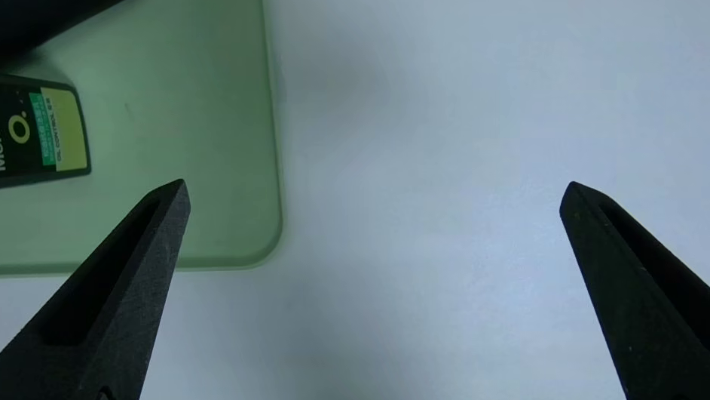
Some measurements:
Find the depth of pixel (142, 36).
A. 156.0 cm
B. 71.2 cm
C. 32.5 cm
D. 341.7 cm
C
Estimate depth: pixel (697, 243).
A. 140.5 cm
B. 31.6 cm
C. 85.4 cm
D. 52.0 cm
B
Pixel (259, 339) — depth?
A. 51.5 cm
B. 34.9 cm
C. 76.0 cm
B
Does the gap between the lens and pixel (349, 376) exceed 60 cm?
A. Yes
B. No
B
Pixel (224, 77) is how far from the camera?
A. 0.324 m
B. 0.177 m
A
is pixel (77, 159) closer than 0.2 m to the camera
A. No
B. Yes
A
